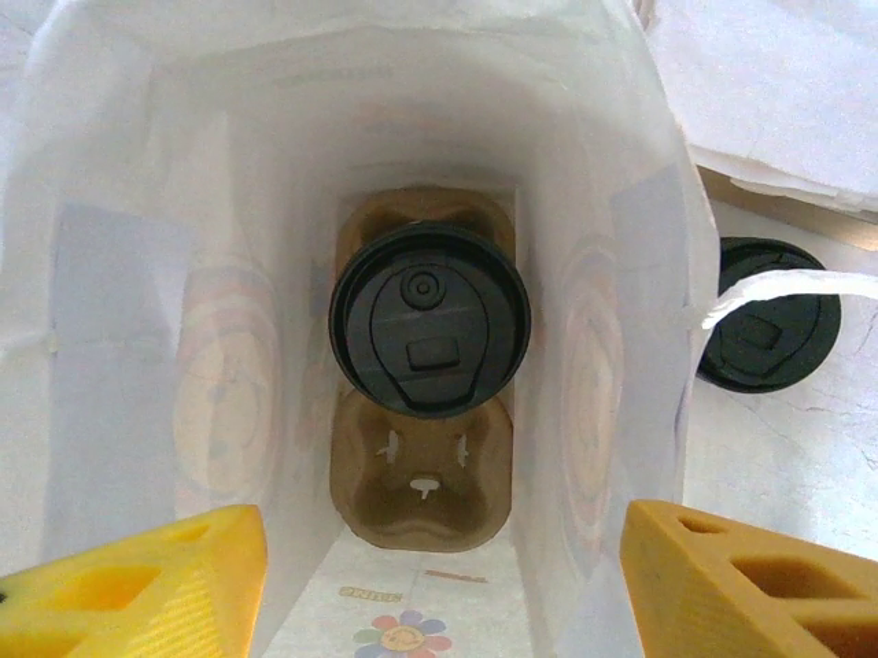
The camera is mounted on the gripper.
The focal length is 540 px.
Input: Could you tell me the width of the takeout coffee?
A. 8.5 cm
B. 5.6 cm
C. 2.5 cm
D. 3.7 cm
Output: A
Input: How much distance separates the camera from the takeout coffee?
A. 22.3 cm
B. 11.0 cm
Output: A
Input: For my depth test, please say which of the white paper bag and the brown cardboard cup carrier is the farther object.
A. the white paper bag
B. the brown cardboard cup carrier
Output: B
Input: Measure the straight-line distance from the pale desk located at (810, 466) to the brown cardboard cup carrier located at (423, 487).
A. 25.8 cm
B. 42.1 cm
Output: A
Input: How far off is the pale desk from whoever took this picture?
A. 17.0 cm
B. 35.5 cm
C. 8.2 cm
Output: B
